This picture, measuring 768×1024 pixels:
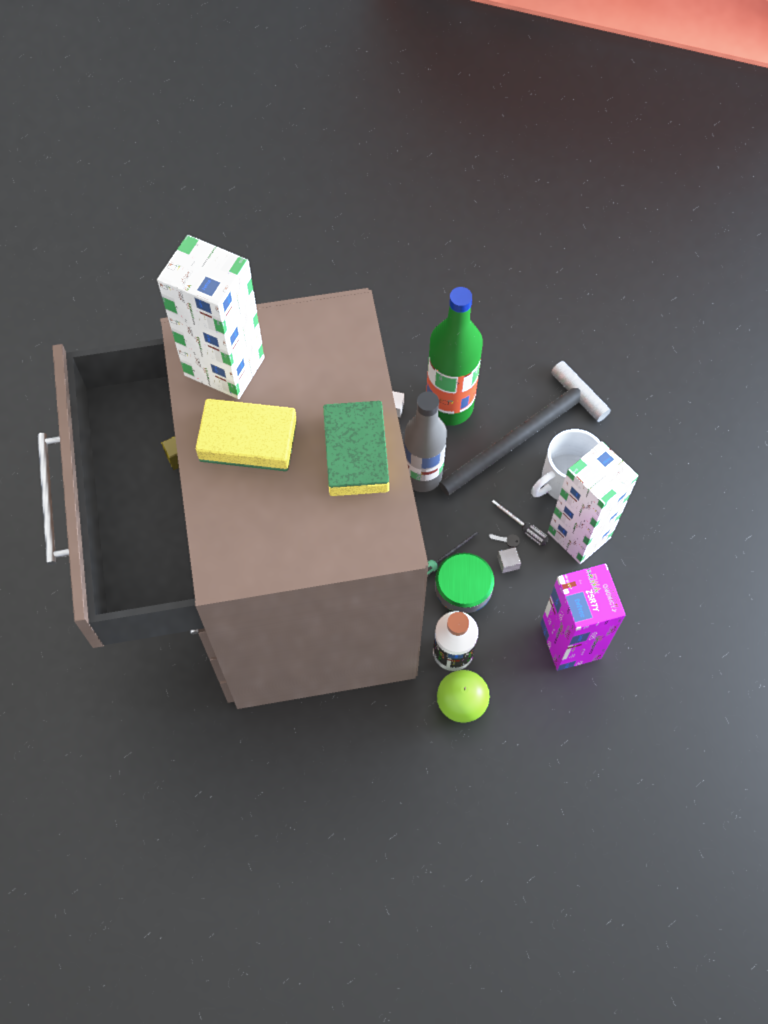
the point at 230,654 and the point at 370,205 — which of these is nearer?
the point at 230,654

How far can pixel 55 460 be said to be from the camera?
189.6 centimetres

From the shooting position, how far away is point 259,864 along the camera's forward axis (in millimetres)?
1651

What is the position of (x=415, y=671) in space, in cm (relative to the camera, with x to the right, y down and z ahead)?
(4.4, 22.4, 172.5)

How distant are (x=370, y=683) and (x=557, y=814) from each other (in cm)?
31.4

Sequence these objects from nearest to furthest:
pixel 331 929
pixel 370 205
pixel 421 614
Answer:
pixel 421 614 < pixel 331 929 < pixel 370 205

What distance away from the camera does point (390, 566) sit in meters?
1.362

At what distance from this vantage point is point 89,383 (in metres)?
1.561

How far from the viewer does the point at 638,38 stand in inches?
88.58

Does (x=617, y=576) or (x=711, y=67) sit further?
(x=711, y=67)

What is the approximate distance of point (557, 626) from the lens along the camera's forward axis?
5.543ft

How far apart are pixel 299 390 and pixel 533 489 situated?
0.500 metres

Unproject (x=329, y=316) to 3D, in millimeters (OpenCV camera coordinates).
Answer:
(-66, -238, 1495)

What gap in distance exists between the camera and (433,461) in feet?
5.859

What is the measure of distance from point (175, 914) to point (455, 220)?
1192 millimetres

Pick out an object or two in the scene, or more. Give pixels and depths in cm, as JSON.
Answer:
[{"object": "bottle", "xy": [455, 360], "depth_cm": 174.9}]

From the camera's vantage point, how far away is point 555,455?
74.41 inches

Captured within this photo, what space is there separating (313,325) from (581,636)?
54.2 cm
